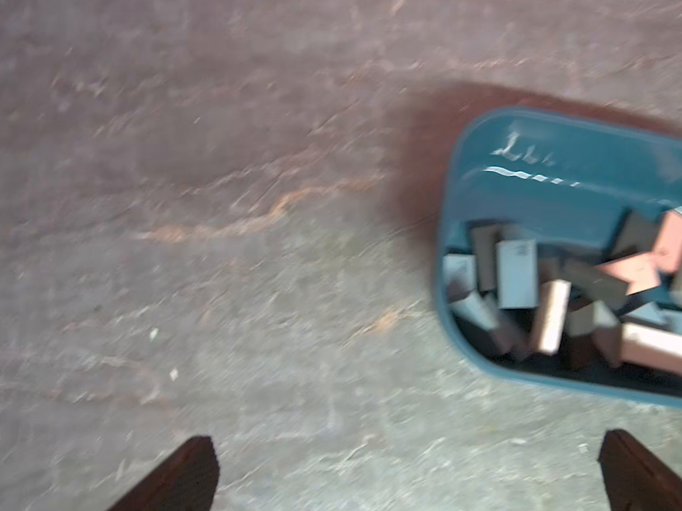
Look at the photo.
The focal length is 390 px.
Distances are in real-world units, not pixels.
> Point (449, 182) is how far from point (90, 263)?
approx. 0.250 m
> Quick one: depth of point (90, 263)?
approx. 0.305 m
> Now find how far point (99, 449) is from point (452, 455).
approx. 0.225 m
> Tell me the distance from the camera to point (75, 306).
approx. 0.300 m
